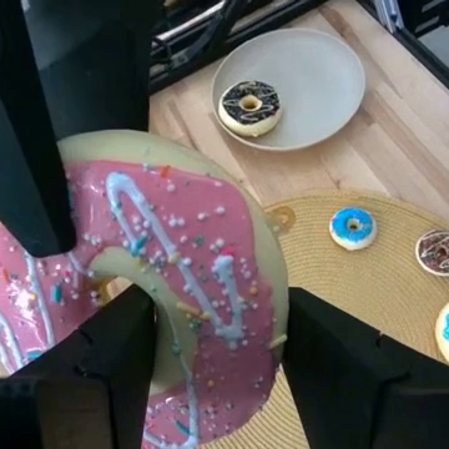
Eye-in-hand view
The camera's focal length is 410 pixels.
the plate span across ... 0.197m
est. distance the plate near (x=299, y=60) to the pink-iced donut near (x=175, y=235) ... 0.554m
